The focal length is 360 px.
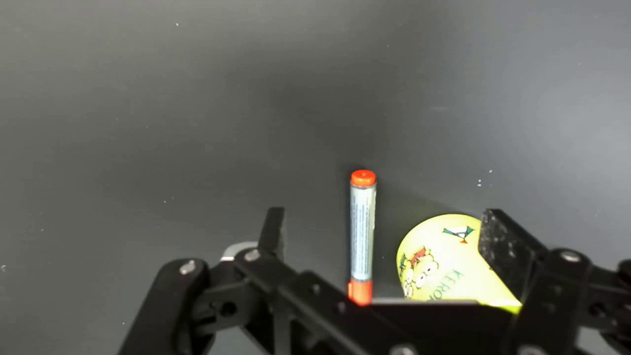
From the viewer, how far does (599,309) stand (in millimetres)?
113

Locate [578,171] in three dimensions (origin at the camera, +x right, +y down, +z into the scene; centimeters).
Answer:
(19.3, -0.6, 26.8)

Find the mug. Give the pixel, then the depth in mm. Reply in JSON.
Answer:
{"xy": [434, 266], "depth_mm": 243}

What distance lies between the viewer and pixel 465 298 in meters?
0.21

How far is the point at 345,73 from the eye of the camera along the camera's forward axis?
24.2 centimetres

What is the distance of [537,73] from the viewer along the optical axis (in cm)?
23.9

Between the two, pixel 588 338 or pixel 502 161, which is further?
pixel 588 338

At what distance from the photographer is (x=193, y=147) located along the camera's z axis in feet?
0.87

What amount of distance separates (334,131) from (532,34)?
13.9 cm

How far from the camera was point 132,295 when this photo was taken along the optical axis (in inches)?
12.93

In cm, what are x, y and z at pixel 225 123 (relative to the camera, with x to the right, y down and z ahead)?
(-6.5, -4.0, 25.8)

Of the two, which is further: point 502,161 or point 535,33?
point 502,161

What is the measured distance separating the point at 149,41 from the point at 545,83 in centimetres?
26.3

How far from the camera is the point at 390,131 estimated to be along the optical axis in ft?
0.85

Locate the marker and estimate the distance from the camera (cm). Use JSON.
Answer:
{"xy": [362, 231], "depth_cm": 27.3}

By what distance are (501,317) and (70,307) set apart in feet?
1.24

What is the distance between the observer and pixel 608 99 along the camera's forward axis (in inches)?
9.65

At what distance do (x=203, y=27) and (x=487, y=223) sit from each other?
20.1cm

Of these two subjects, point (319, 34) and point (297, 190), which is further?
point (297, 190)
